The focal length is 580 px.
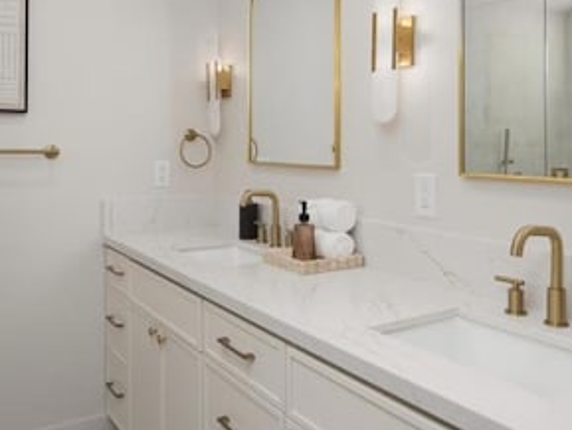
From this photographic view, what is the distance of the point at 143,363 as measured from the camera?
2.18 meters

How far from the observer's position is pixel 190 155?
9.20 feet

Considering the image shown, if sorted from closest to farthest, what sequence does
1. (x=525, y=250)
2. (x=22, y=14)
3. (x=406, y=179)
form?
(x=525, y=250)
(x=406, y=179)
(x=22, y=14)

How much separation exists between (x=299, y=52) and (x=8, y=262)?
57.9 inches

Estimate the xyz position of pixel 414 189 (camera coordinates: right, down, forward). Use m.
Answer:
(0.39, -0.08, 1.77)

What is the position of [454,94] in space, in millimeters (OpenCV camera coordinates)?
(474, -346, 1627)

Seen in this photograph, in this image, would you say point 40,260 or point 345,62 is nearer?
point 345,62

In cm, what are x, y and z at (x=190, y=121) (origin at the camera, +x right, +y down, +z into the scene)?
(-47, -46, 279)

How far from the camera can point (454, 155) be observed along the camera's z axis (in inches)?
64.9

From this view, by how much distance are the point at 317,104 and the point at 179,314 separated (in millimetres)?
908

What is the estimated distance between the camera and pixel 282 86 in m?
2.33

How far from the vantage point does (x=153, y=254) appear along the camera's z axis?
2.06m

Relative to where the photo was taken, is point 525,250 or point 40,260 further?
point 40,260

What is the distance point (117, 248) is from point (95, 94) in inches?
27.3

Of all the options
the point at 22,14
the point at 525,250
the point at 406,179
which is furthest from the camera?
the point at 22,14

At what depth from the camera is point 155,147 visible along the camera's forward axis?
2691 mm

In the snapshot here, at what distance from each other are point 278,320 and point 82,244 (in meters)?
1.50

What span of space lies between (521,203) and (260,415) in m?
0.84

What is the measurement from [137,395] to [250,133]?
115 centimetres

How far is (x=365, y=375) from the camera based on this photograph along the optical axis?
43.7 inches

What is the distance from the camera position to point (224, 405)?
1618mm

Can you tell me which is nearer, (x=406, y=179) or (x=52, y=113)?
(x=406, y=179)

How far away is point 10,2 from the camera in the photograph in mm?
2264
